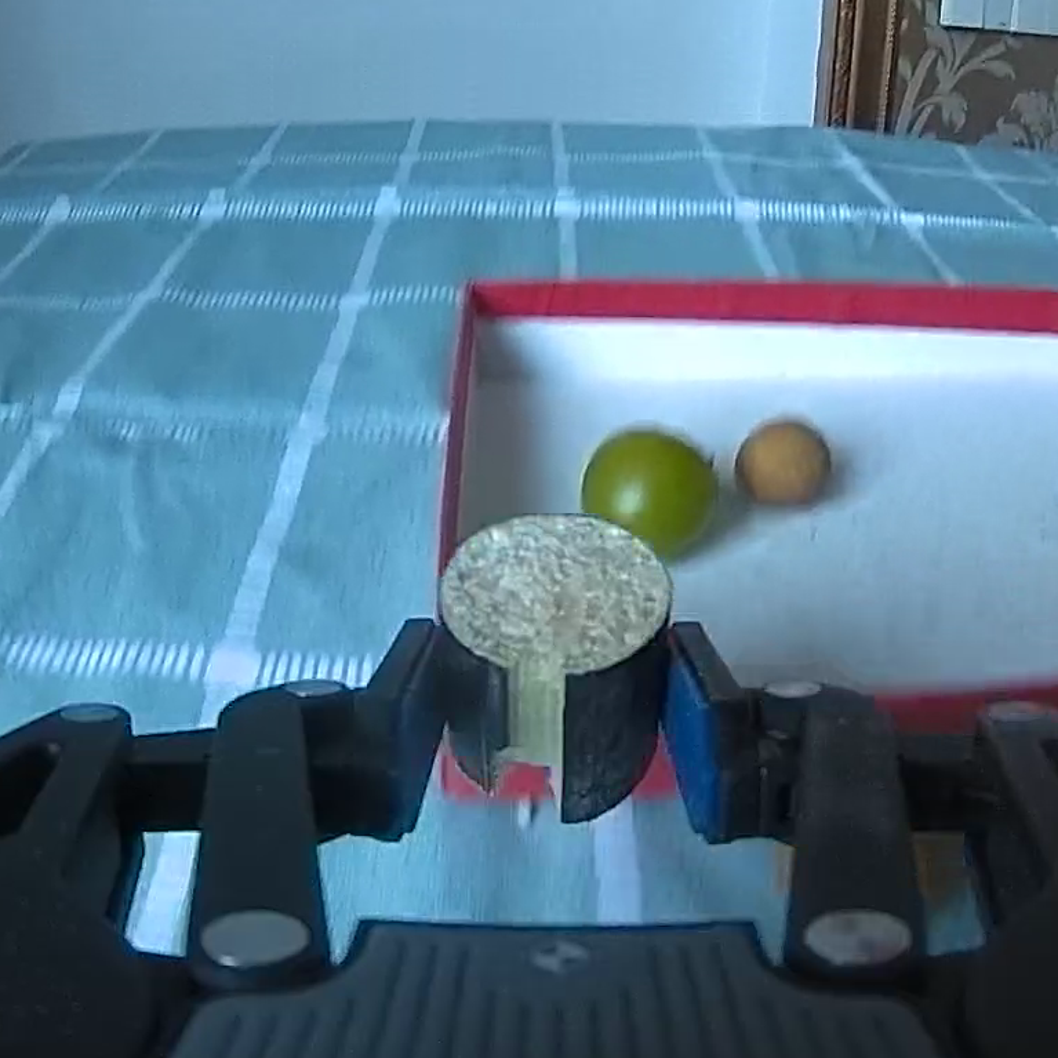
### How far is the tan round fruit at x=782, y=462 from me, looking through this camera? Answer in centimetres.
About 27.3 cm

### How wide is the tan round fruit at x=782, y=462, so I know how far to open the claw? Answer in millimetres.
About 26 mm

